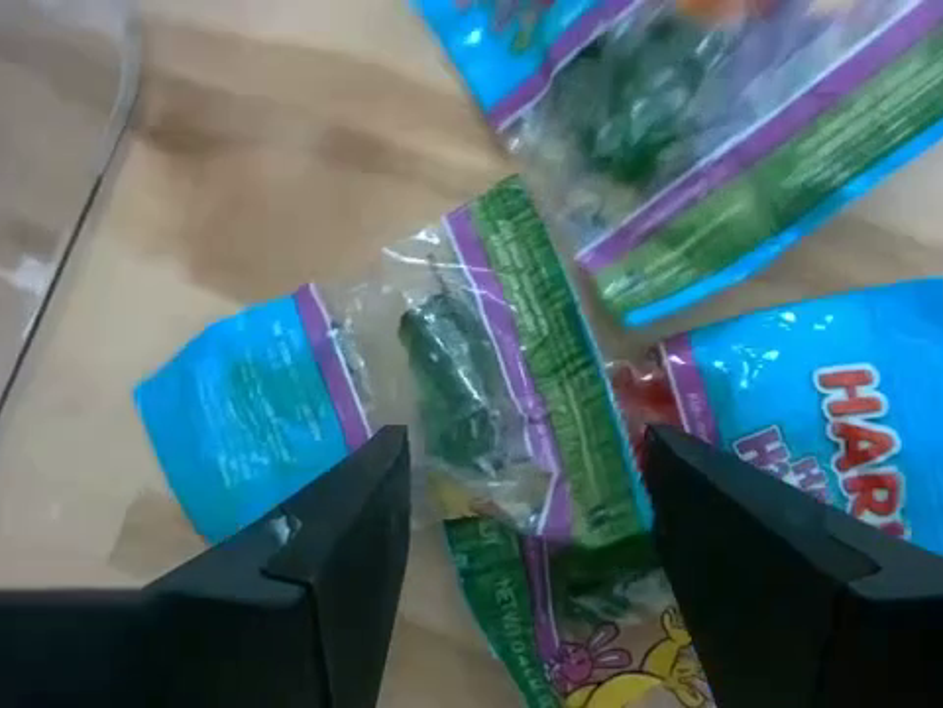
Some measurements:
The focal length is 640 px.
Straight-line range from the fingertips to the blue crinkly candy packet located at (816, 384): 0.05 m.
